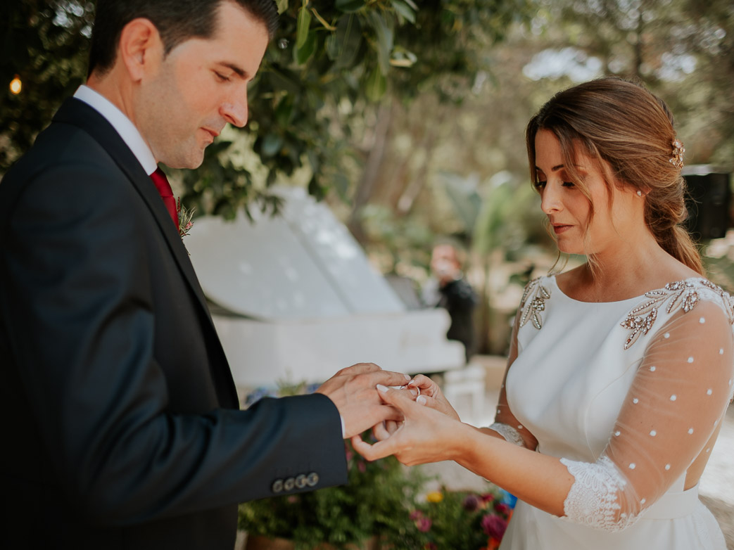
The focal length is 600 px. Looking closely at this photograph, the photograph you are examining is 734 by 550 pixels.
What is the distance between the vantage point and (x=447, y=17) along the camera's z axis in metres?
2.73

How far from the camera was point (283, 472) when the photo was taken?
44.7 inches

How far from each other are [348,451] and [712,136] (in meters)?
6.32

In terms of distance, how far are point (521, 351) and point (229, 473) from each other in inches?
49.7

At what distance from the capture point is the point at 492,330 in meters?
9.55

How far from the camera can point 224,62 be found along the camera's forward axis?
49.6 inches

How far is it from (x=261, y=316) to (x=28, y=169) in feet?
14.3

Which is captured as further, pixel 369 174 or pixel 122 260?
pixel 369 174

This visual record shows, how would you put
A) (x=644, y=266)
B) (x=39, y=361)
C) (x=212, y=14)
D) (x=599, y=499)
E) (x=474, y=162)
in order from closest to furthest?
(x=39, y=361) < (x=212, y=14) < (x=599, y=499) < (x=644, y=266) < (x=474, y=162)

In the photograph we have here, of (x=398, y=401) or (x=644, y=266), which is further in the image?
(x=644, y=266)

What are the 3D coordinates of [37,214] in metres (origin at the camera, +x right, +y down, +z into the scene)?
(-0.55, -0.10, 1.01)

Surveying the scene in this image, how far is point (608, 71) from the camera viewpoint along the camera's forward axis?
26.3ft

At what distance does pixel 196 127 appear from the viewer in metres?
1.31

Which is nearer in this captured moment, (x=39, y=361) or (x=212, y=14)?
(x=39, y=361)

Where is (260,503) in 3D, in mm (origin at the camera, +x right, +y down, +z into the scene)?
(-484, 1033, 2721)

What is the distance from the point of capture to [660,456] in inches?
57.9

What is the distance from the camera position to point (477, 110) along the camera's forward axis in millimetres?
13411

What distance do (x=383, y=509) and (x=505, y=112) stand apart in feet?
36.3

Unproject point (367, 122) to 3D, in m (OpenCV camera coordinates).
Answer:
(0.00, -3.26, 12.84)

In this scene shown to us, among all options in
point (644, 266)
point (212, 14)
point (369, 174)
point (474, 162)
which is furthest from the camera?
point (474, 162)

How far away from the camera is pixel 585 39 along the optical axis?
8.35m

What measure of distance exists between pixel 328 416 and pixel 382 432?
0.29 meters

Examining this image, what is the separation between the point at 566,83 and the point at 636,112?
7960 millimetres
